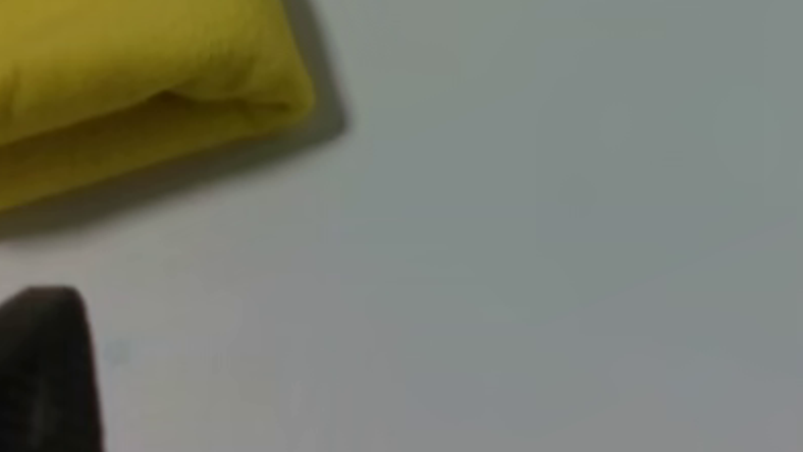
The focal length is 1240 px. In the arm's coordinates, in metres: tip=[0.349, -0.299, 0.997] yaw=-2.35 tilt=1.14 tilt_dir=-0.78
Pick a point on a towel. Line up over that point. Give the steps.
Towel: pixel (90, 5)
Spot straight below the gripper: below the image
Gap right in the image ≈ -0.146 m
Gap up in the image ≈ 0.246 m
Image right, in the arm's axes = (cos(yaw), sin(yaw)) = (cos(-2.35), sin(-2.35)) = (-0.703, -0.711)
Image up, in the arm's axes = (-sin(yaw), cos(yaw)) = (0.711, -0.703)
Move = gap right × image right + gap up × image up = -0.146 × (-0.703, -0.711) + 0.246 × (0.711, -0.703) = (0.278, -0.069) m
New position = tip + move = (0.349, -0.299) + (0.278, -0.069) = (0.627, -0.368) m
Length of the move = √(0.278² + (-0.069)²) = 0.286 m
Lined up to begin with (within 0.02 m)? 0.286 ≥ 0.02, so no
